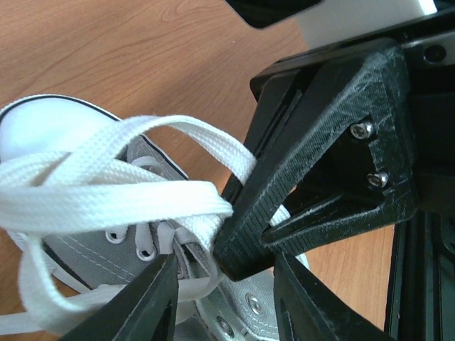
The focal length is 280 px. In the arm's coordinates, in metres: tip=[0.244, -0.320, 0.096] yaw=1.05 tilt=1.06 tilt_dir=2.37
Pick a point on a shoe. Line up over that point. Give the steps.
Shoe: pixel (97, 202)
Where the gripper would land: (226, 272)
Gap right in the image ≈ -0.045 m
Gap up in the image ≈ 0.006 m
Image right, in the arm's axes = (cos(yaw), sin(yaw)) = (cos(1.05), sin(1.05)) = (0.498, 0.867)
Image up, in the arm's axes = (-sin(yaw), cos(yaw)) = (-0.867, 0.498)
Move = gap right × image right + gap up × image up = -0.045 × (0.498, 0.867) + 0.006 × (-0.867, 0.498) = (-0.028, -0.036) m
New position = tip + move = (0.244, -0.320) + (-0.028, -0.036) = (0.216, -0.356) m
Length of the move = √((-0.028)² + (-0.036)²) = 0.046 m
Already lined up (within 0.02 m)? 0.046 ≥ 0.02, so no
